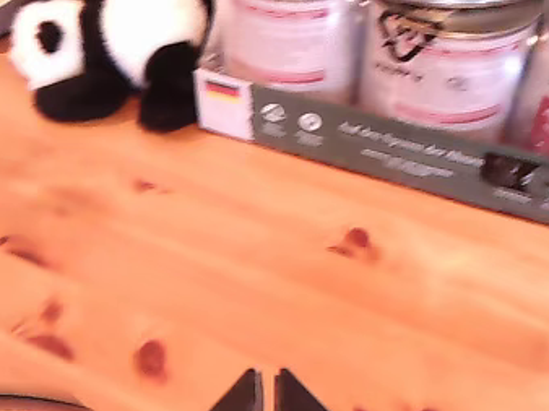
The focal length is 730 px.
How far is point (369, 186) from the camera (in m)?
0.495
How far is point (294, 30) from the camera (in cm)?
44.5
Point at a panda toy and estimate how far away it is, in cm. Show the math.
Location: (91, 51)
Edges: (12, 40), (200, 50)
Size in pixels = √((200 − 12)² + (50 − 40)²) = 188 px
Real size ≈ 14.1 cm
Distance = focal length × real size ÷ size in pixels = 730 × 14.1 ÷ 188 = 54.8 cm
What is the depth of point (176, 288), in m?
0.435
